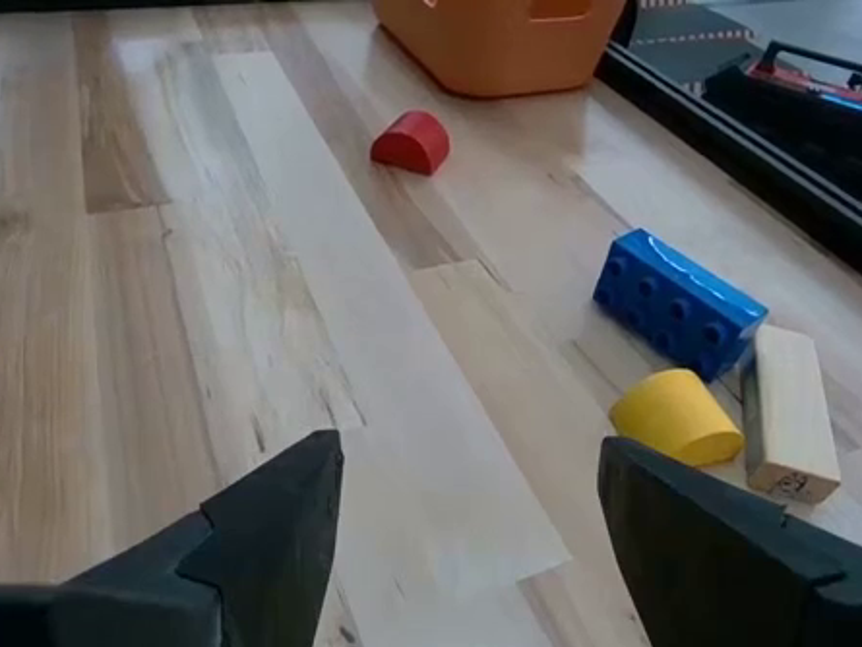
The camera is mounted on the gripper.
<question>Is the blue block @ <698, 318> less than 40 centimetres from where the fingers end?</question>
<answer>yes</answer>
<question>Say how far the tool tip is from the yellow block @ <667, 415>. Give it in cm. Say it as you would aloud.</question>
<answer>thirteen centimetres</answer>
